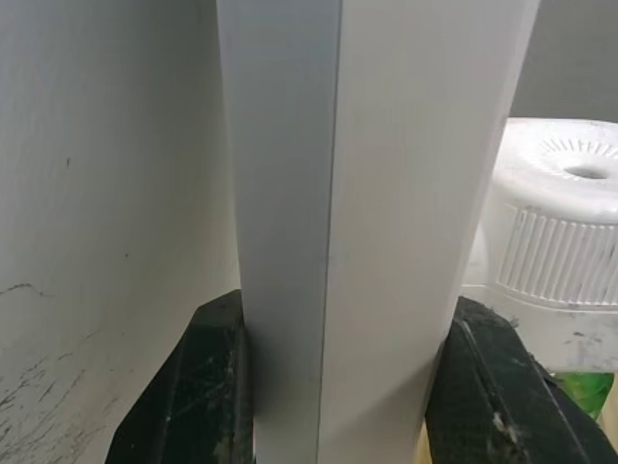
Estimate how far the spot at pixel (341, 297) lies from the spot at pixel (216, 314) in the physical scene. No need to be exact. Around 0.02 m.
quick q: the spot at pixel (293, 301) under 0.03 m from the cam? No.
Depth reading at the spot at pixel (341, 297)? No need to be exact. Around 0.07 m.
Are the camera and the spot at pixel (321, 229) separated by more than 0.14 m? No.
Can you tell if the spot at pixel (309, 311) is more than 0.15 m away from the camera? No.
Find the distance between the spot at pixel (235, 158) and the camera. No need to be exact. Around 0.06 m.
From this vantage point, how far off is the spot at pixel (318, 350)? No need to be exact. Around 0.08 m.
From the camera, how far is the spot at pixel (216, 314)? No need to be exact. Around 0.08 m.
